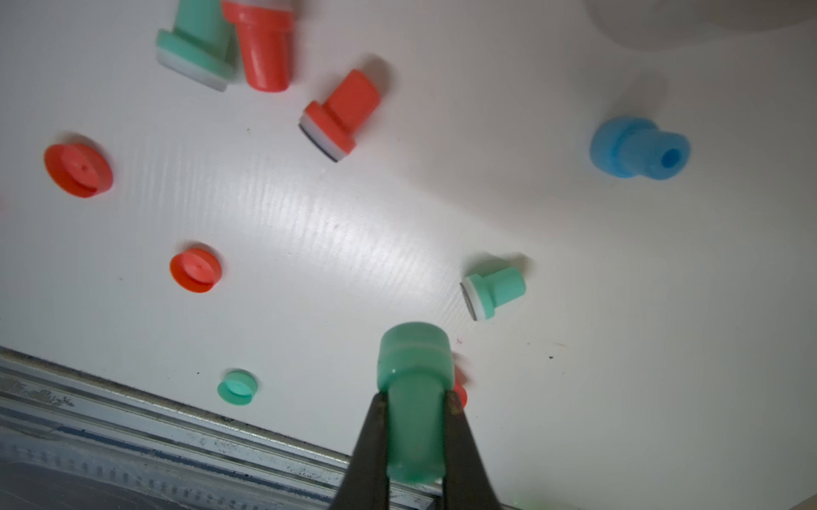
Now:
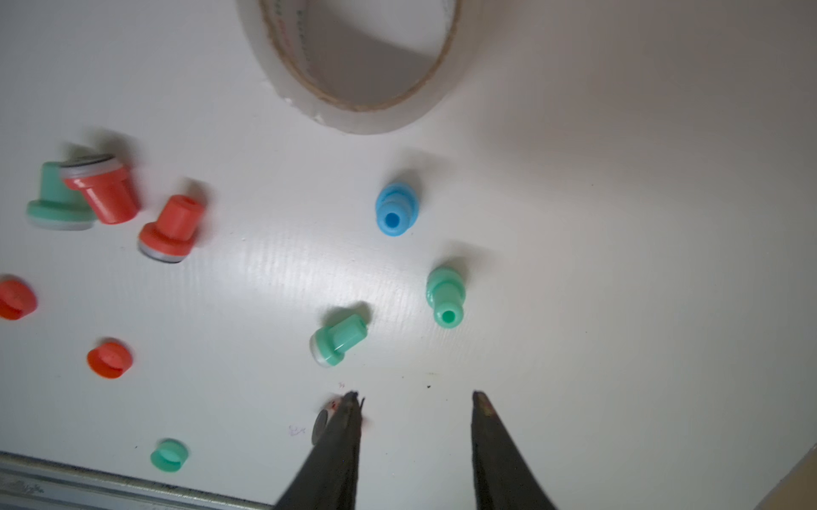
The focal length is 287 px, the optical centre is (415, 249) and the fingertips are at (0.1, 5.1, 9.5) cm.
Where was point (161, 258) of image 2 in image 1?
[327, 149]
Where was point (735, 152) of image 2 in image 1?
out of view
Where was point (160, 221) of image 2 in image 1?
[333, 100]
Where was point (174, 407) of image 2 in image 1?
[259, 337]
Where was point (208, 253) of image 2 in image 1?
[370, 159]
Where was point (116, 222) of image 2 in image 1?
[266, 90]
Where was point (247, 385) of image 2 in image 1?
[354, 325]
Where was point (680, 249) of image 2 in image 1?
out of view
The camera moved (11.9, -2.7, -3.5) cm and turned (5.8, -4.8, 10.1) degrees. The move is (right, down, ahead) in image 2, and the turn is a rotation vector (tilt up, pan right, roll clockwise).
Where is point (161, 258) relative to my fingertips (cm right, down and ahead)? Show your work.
Same point in image 1: (327, 149)
Lens distortion: small
Without the rotation = (327, 149) rotated by (-5.8, 4.8, -10.1) degrees = (342, 196)
Shift in x = 342 - 161 = 181 px
Pixels from centre = 342 - 415 = -73 px
Depth = (focal length * move right - pixels from centre * move ahead) / shift = (287 * 11.9 - (-73) * (-3.5)) / 181 = (3415.3 - 255.5) / 181 = 3159.8 / 181 = 17.5 cm
Right of the camera = (x - centre x) * depth / focal length = (161 - 415) * 17.5 / 287 = -15.5 cm
Down from the camera = (y - centre y) * depth / focal length = (258 - 249) * 17.5 / 287 = 0.5 cm
Offset = (right, down, depth) - fingertips = (-15.5, 0.5, 17.5) - (0.1, 5.1, 9.5) = (-15.6, -4.6, 8.0) cm
Is that point where the fingertips would close? no
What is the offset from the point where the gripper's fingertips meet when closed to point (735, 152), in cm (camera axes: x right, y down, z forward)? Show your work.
Same point in image 1: out of view, so can't triangulate
Depth ≈ 17.4 cm
Right of the camera ≈ 19.5 cm
Down from the camera ≈ -5.5 cm
Offset = (right, down, depth) - fingertips = (19.5, -5.5, 17.4) - (0.1, 5.1, 9.5) = (19.4, -10.6, 7.9) cm
Is that point where the fingertips would close? no
